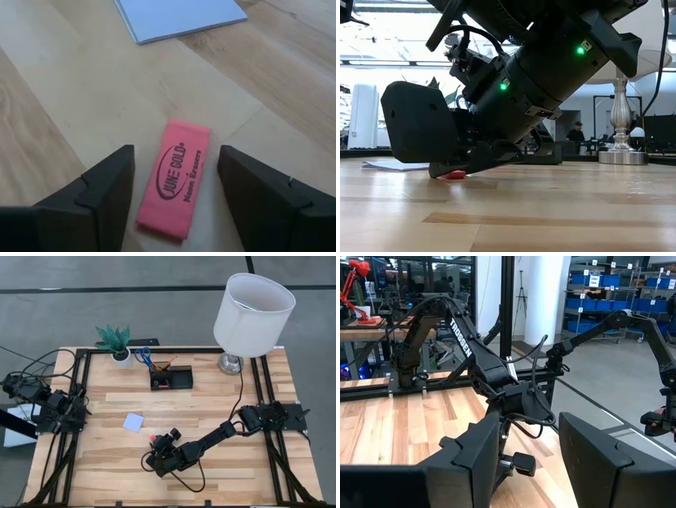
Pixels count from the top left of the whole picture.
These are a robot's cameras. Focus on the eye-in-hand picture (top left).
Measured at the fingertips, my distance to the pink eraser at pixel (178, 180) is 1.6 centimetres.
